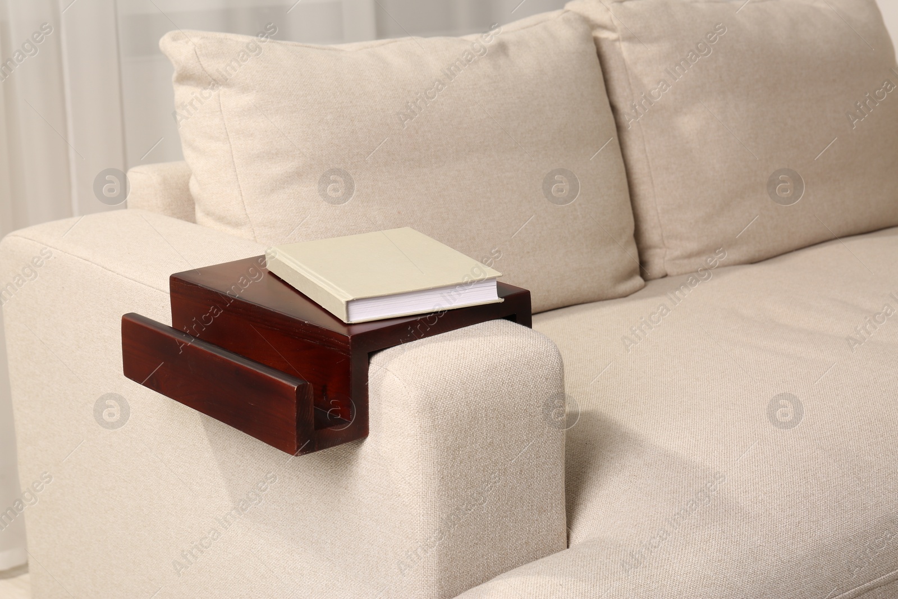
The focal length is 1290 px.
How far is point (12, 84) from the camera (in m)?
2.13
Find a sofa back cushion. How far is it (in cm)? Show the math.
Position in the image: (416, 147)
Opposite edges: (179, 104), (624, 183)
Span in pixels = sqrt((624 - 179)^2 + (183 - 104)^2) = 452 px
Physical span: about 64.3 cm
Depth = focal length * physical span / span in pixels = 1290 * 64.3 / 452 = 183.5 cm
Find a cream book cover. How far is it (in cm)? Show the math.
Position in the image: (383, 274)
Opposite edges: (267, 266), (494, 283)
Span in pixels = sqrt((494 - 267)^2 + (283 - 266)^2) = 228 px
Physical span: about 23.9 cm
Depth = focal length * physical span / span in pixels = 1290 * 23.9 / 228 = 135.2 cm
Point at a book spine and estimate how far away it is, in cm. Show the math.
Position in the image: (310, 288)
Opposite edges: (267, 260), (348, 315)
Span in pixels = sqrt((348 - 267)^2 + (315 - 260)^2) = 98 px
Physical span: about 10.3 cm
Depth = focal length * physical span / span in pixels = 1290 * 10.3 / 98 = 135.6 cm
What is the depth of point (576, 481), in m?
1.47
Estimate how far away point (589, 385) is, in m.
1.65
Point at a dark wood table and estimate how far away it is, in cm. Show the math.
Position in the image: (276, 353)
Opposite edges: (125, 353), (527, 324)
Span in pixels = sqrt((527 - 125)^2 + (353 - 324)^2) = 403 px
Physical span: about 42.3 cm
Depth = focal length * physical span / span in pixels = 1290 * 42.3 / 403 = 135.4 cm
